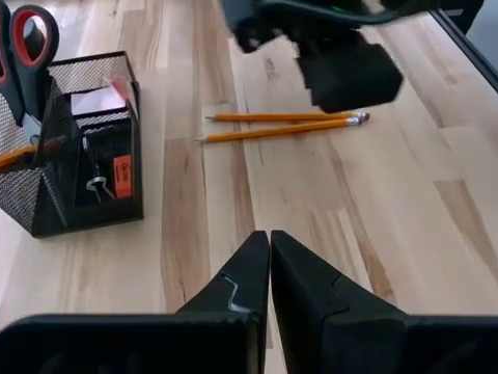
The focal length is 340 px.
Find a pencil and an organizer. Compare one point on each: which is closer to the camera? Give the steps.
Pencil: pixel (284, 130), depth ≈ 38.0 cm
Organizer: pixel (35, 190), depth ≈ 27.3 cm
Comparison: 27.3 < 38.0
Answer: organizer
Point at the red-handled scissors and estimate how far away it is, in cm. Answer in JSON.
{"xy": [21, 83], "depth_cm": 27.9}
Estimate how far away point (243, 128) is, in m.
0.390
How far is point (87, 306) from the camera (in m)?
0.280
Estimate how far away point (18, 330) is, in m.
0.033
